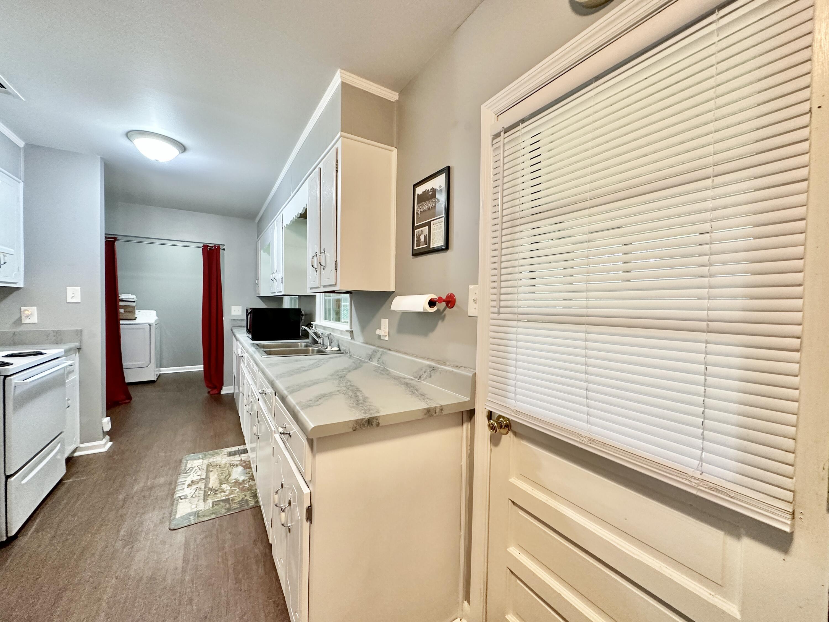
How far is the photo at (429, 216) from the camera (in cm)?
153.9
